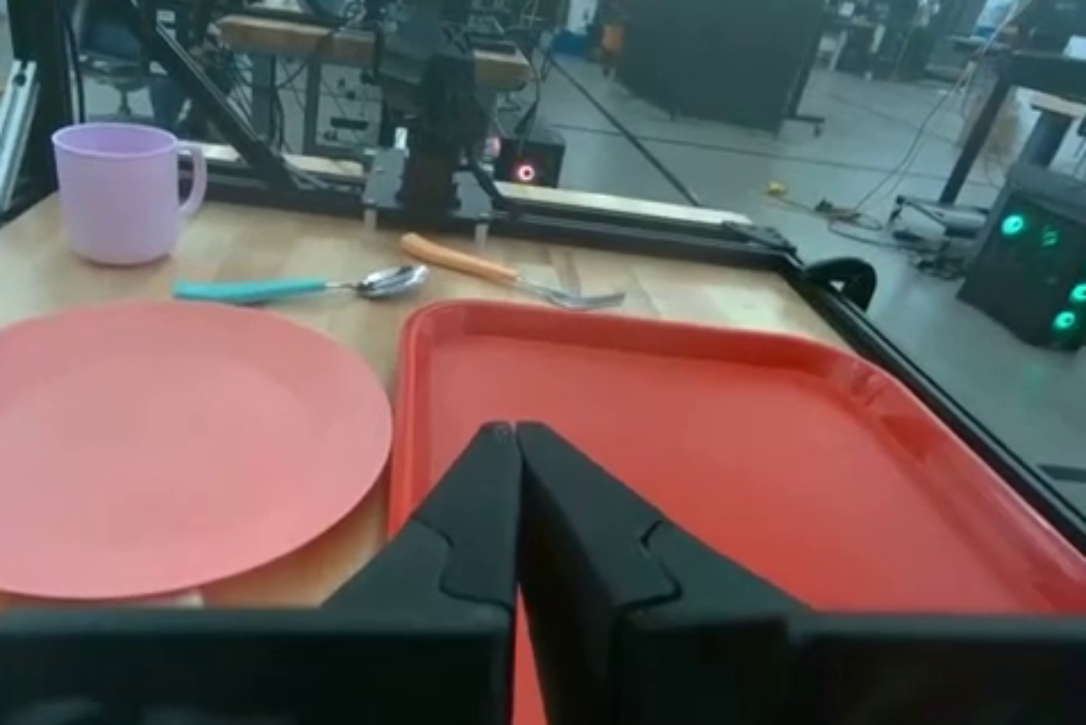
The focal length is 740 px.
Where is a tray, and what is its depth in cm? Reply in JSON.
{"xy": [784, 448], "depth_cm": 45.7}
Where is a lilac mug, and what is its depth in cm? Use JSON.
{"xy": [121, 212], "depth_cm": 54.4}
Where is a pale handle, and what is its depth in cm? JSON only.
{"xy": [421, 248], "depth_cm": 64.4}
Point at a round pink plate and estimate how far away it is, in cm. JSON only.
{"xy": [137, 442], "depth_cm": 37.9}
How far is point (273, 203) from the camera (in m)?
0.71
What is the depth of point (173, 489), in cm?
35.3
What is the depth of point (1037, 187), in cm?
320.2
